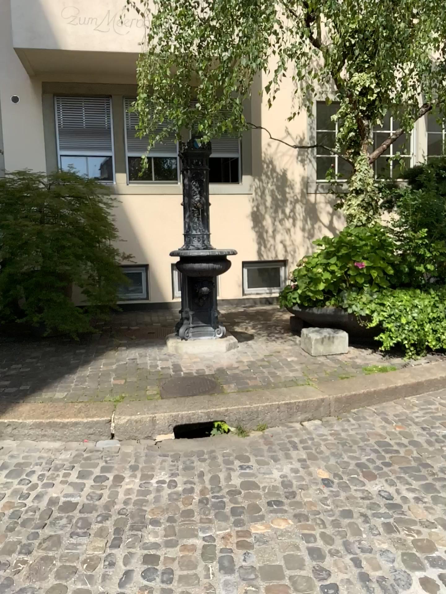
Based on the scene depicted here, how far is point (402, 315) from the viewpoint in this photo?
4.61 metres

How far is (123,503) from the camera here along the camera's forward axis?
2.50 m

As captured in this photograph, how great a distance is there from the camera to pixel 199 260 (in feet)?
15.1

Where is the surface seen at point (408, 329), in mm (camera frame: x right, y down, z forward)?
(1705, 316, 4582)

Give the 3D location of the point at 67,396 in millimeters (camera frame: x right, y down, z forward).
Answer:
(-1239, 804, 3932)

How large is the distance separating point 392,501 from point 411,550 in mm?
378

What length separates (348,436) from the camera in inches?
130

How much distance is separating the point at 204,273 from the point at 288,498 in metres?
2.54

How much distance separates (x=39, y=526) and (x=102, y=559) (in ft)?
1.38

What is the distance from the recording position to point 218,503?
2.49 metres

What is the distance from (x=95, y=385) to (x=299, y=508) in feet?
7.50

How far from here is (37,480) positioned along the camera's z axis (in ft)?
9.00

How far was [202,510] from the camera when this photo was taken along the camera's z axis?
2.43m

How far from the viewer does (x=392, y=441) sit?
3.18m

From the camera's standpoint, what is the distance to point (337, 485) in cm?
264

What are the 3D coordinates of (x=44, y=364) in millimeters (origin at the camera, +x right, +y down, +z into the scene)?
(-1666, 640, 4605)
